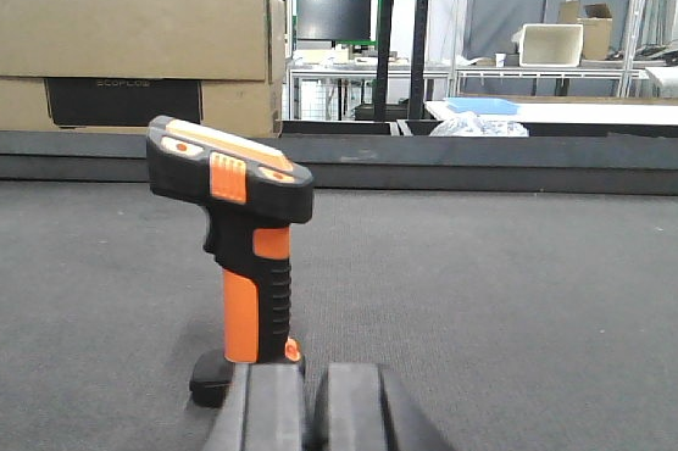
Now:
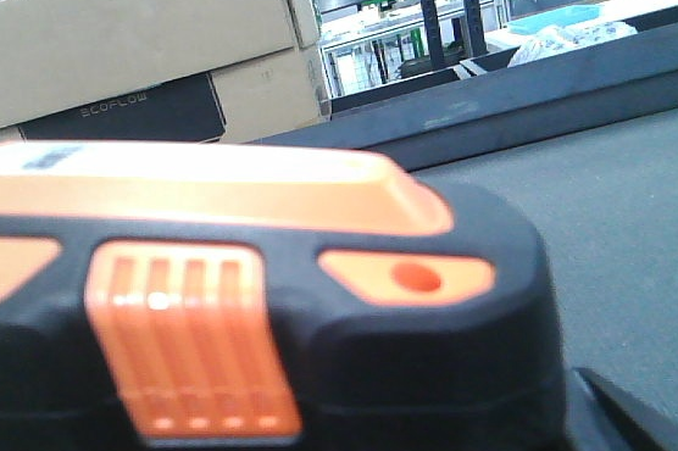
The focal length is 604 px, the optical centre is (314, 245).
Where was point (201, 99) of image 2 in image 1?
[190, 97]
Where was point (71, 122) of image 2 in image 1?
[86, 86]
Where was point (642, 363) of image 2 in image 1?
[394, 296]
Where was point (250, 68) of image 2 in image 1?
[230, 86]
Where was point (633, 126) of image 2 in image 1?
[470, 195]
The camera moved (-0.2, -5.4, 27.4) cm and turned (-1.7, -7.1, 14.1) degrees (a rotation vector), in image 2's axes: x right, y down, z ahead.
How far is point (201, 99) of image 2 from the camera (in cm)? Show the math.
In image 1: (190, 97)
Lens distortion: small
Without the rotation = (190, 97) rotated by (1.7, 7.1, -14.1) degrees = (231, 107)
Shift in x = 231 - 201 = 30 px
Pixels from centre = 231 - 314 = -83 px
Depth = (focal length * move right - pixels from centre * move ahead) / shift = (604 * (-0.2) - (-83) * 27.4) / 30 = (-120.8 - (-2274.2)) / 30 = 2153.4 / 30 = 71.8 cm
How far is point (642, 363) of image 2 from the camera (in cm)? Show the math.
In image 1: (394, 296)
Lens distortion: small
Without the rotation = (394, 296) rotated by (1.7, 7.1, -14.1) degrees = (479, 248)
Shift in x = 479 - 642 = -163 px
Pixels from centre = 479 - 314 = 165 px
Depth = (focal length * move right - pixels from centre * move ahead) / shift = (604 * (-0.2) - 165 * 27.4) / (-163) = (-120.8 - 4521) / (-163) = -4641.8 / (-163) = 28.5 cm
